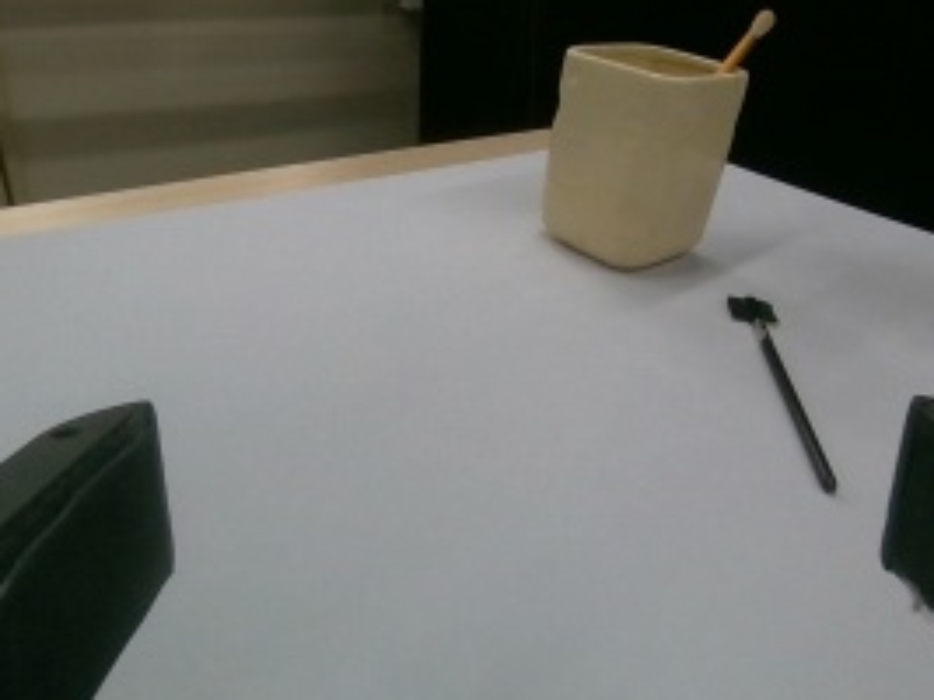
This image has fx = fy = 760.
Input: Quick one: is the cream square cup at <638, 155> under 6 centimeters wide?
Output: no
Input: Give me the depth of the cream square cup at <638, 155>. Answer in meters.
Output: Around 0.400 meters.
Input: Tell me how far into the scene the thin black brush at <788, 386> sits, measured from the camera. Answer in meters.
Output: It's 0.344 meters away.
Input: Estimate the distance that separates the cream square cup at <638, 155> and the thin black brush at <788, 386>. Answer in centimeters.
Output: The distance is about 14.5 centimeters.
